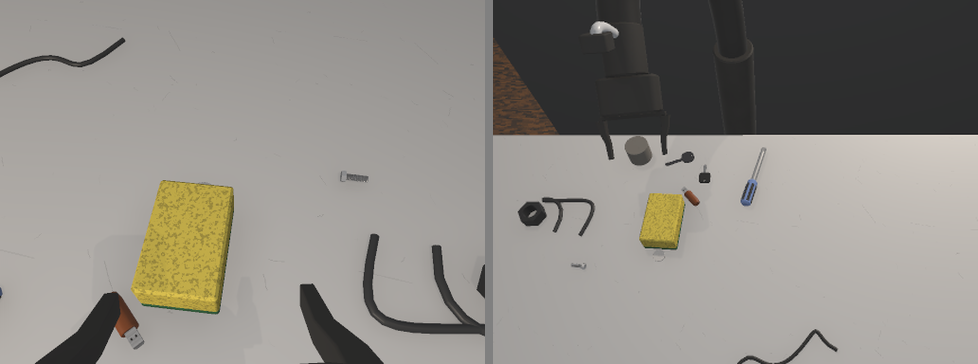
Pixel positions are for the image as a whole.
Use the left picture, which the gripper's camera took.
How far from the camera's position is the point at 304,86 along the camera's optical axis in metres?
0.406

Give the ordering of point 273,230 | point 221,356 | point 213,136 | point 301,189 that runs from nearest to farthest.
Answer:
point 221,356 < point 273,230 < point 301,189 < point 213,136

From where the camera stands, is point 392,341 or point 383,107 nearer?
point 392,341

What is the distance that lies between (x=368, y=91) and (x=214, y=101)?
6.42 inches

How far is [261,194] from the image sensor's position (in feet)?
1.083

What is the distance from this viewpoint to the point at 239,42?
1.459 feet

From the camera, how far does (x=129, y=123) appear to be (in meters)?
0.374

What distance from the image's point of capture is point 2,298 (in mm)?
279

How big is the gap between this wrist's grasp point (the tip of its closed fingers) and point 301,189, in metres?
0.183

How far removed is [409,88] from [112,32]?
1.140 feet

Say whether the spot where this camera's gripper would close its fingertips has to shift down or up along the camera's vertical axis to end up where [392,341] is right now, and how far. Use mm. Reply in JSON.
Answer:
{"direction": "down", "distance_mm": 59}

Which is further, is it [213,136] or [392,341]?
[213,136]

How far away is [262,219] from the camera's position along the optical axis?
1.039ft

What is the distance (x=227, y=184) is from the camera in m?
0.336

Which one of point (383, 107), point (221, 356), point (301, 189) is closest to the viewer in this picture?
point (221, 356)

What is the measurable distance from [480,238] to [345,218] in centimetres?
10.9

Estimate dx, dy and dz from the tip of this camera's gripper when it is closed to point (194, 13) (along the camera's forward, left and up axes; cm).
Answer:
(30.8, 4.6, 26.4)

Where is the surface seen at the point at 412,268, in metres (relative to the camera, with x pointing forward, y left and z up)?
(0.294, -0.132, -0.067)

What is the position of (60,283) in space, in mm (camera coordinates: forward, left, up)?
(285, 137, -77)

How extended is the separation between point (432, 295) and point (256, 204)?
0.151 m

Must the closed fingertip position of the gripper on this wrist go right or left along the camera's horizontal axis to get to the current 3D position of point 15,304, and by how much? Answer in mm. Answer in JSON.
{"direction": "left", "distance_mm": 151}

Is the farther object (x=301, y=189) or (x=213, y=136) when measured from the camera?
(x=213, y=136)

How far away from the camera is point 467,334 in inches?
10.54

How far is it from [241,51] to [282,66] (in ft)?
0.172

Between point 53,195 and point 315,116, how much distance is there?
0.837 ft

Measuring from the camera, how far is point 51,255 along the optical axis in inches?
11.71

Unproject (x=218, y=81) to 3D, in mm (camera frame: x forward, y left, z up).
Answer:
(409, 26, 109)
